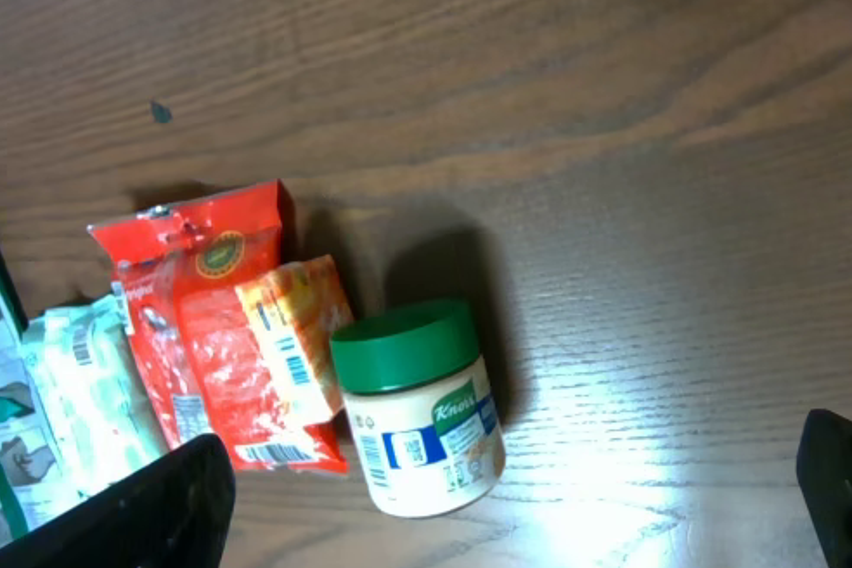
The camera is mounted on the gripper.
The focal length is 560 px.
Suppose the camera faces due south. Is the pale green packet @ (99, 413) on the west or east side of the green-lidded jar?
East.
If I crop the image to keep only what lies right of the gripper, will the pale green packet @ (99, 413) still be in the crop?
No.
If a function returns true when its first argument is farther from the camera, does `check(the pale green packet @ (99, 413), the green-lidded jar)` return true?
Yes.
